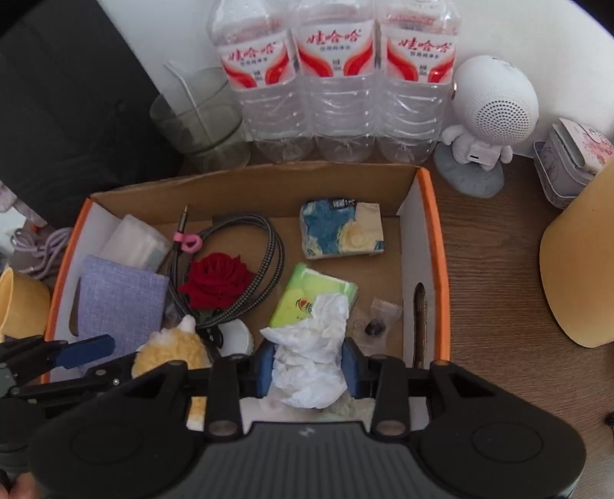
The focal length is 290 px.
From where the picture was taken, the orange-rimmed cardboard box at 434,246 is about 6.4 inches away.
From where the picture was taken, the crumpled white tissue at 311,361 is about 5.2 inches away.
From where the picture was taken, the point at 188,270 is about 9.8 inches away.
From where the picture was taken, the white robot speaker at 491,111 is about 6.3 inches away.
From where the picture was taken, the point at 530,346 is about 7.4 inches away.
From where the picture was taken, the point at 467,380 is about 2.9 inches away.
